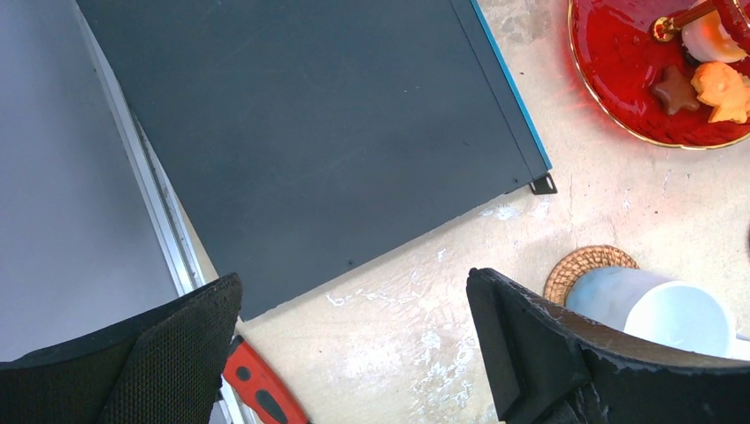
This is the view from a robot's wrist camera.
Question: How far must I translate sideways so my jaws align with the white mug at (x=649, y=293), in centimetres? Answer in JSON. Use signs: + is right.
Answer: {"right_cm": 20.4}

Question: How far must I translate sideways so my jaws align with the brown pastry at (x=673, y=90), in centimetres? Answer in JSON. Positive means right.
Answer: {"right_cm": 28.4}

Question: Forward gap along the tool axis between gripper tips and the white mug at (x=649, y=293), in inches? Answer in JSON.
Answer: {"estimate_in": 2.4}

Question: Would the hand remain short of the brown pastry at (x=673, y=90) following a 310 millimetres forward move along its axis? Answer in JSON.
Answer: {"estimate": false}

